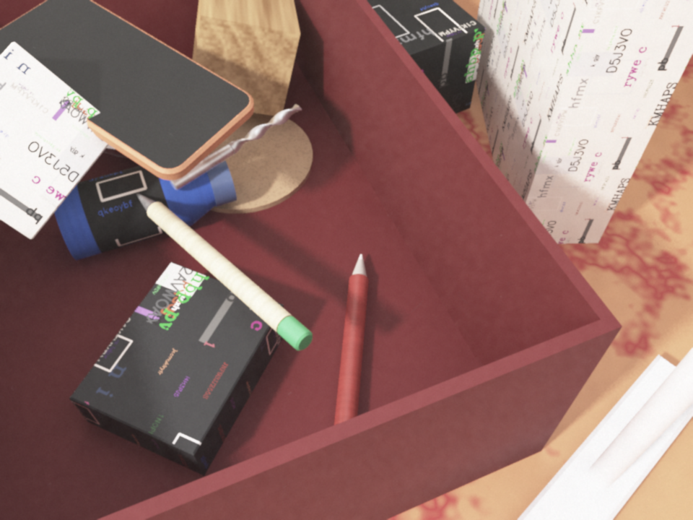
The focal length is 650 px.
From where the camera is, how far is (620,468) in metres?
0.283

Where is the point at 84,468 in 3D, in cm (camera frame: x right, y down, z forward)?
(-12.8, 10.2, 31.9)

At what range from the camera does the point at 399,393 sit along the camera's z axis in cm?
34.3

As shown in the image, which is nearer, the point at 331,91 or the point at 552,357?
the point at 552,357

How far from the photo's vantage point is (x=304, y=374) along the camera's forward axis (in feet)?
1.147

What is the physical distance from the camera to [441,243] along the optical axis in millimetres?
351

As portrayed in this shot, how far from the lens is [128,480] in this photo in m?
0.315

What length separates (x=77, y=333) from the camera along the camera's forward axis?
1.197 feet

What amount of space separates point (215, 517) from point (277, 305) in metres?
0.113

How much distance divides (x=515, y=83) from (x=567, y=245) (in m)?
0.104

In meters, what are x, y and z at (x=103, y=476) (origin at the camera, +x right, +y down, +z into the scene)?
(-0.118, 0.105, 0.317)

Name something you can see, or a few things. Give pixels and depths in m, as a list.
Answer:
- marker (352, 345): 0.348 m
- box (179, 369): 0.319 m

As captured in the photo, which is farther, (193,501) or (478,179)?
(478,179)

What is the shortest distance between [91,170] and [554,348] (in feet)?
1.108

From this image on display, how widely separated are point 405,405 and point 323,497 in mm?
58

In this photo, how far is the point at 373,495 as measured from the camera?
26.8 centimetres

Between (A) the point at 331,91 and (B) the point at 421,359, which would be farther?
(A) the point at 331,91

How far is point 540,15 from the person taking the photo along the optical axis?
344mm
